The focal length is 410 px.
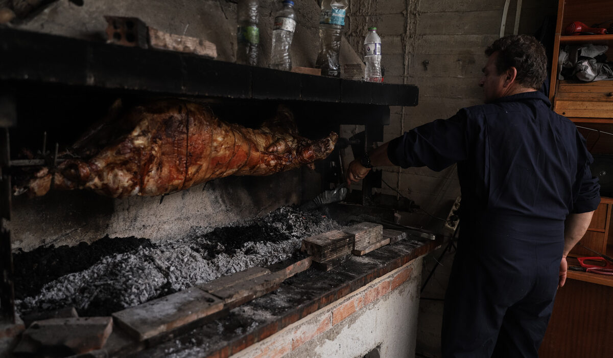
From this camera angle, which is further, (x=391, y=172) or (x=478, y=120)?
(x=391, y=172)

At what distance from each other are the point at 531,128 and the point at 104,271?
243 centimetres

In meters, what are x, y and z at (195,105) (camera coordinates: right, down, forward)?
(-0.60, -0.40, 2.20)

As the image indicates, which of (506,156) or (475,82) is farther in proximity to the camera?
(475,82)

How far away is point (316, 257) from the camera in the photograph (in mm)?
2354

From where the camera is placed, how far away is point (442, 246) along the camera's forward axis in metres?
3.99

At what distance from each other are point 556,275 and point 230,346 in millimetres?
2090

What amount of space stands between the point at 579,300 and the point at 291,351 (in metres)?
2.59

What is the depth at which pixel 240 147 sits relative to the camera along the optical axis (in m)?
2.44

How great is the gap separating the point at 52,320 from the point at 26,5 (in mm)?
1193

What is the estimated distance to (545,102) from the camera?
2506 mm

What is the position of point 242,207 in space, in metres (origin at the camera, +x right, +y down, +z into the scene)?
(-0.50, 0.22, 3.15)

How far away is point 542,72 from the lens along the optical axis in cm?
245

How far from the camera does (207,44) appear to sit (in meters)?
1.67

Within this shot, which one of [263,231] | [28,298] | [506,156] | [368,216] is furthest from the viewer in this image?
[368,216]

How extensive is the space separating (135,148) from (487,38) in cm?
310

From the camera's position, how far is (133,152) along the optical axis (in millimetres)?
1897

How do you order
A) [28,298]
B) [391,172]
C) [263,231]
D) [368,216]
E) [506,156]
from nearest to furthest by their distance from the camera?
[28,298] < [506,156] < [263,231] < [368,216] < [391,172]

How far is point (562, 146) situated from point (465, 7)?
1.82 metres

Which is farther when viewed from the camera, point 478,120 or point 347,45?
point 347,45

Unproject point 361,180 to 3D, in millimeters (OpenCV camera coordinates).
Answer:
(600, 20, 4445)

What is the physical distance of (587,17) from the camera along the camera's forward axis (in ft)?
10.8

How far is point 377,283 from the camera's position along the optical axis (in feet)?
8.89
